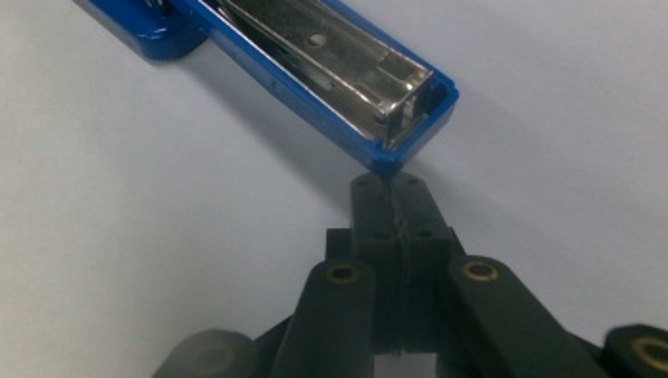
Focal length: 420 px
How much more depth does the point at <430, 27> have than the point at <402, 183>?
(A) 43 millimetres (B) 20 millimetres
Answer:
(A)
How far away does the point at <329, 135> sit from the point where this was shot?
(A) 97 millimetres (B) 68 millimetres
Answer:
(A)
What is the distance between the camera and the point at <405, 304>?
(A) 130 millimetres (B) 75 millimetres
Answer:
(B)
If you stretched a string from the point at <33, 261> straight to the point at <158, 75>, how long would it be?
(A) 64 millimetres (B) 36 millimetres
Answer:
(A)
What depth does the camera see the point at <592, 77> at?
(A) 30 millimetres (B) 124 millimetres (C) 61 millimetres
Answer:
(B)
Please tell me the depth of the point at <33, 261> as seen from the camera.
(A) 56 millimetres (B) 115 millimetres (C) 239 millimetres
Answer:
(B)
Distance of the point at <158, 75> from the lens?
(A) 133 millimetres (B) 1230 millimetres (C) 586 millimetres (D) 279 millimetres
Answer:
(A)
